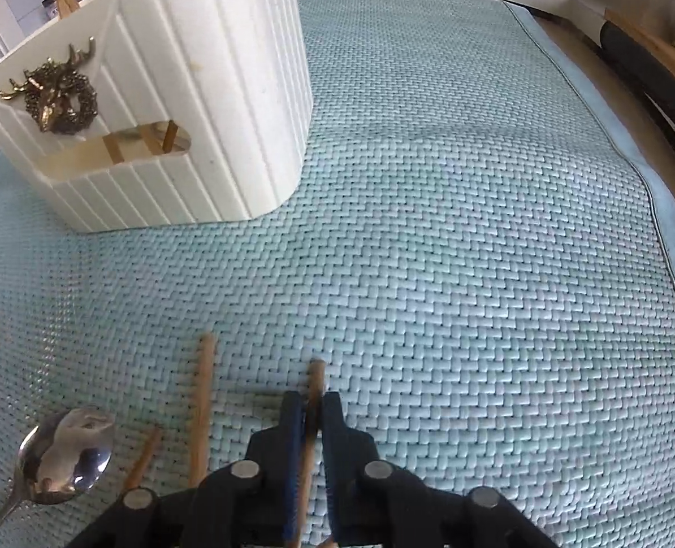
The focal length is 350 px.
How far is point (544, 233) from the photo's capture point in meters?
0.158

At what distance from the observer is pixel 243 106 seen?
116 millimetres

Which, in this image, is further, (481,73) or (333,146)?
(481,73)

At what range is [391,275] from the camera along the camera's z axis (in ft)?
0.490

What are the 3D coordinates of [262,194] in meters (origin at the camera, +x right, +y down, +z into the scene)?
(-0.034, -0.037, 0.156)

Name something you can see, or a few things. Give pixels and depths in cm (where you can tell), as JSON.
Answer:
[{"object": "wooden-edged dark tray", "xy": [665, 87]}, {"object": "pale green woven mat", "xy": [484, 257], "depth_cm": 15.3}, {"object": "metal spoon", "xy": [66, 455], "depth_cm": 10.8}, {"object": "cream ribbed utensil holder", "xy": [180, 105], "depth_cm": 10.5}]

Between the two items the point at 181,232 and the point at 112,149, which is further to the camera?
the point at 181,232

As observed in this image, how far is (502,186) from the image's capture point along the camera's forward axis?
0.572 ft

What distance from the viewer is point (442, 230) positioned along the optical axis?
0.161m

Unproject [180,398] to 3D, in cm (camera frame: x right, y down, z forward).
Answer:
(-6.5, 5.0, 12.6)

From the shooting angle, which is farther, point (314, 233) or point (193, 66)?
point (314, 233)

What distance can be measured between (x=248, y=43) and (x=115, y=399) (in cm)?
15.6

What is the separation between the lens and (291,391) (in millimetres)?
116

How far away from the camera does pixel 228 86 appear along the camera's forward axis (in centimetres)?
10.4

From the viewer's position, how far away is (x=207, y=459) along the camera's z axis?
0.112 metres

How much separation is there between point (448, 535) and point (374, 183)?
0.522ft

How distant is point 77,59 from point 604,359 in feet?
0.804

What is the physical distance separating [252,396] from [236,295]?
0.152 feet
